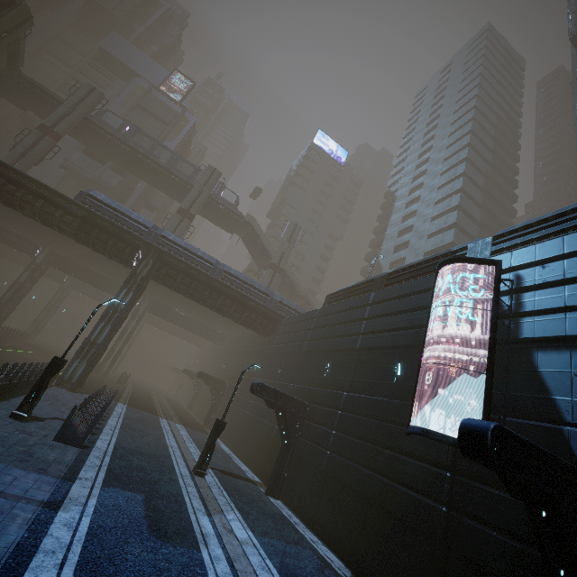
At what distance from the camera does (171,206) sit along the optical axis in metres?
60.7

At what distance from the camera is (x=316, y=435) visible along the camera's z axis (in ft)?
48.9

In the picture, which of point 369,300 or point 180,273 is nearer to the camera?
point 369,300

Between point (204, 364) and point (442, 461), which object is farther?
point (204, 364)

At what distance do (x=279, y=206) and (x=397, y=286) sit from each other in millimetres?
55400

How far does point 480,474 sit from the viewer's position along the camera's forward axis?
26.4 ft

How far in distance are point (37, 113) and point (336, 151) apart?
5875 centimetres

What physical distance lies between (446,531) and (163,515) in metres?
8.17

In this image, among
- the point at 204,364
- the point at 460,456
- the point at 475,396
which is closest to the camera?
the point at 460,456

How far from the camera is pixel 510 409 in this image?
27.5ft

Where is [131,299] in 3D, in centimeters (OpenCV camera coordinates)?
(-1266, 91, 2322)

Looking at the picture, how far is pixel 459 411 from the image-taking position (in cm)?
959

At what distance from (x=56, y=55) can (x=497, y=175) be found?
281ft

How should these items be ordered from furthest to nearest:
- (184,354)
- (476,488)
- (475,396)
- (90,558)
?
1. (184,354)
2. (475,396)
3. (476,488)
4. (90,558)

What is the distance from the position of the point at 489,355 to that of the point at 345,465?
7412 millimetres

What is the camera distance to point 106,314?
2227cm

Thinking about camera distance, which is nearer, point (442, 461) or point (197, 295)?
point (442, 461)

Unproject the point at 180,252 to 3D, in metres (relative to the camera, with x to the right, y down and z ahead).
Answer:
(-9.27, -3.06, 24.81)

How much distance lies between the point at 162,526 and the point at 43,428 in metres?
7.18

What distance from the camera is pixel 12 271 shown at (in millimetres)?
57844

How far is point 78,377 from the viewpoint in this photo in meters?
20.6

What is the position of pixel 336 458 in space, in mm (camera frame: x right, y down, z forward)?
(2162, 7616, 12930)

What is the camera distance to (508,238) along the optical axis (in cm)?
1148
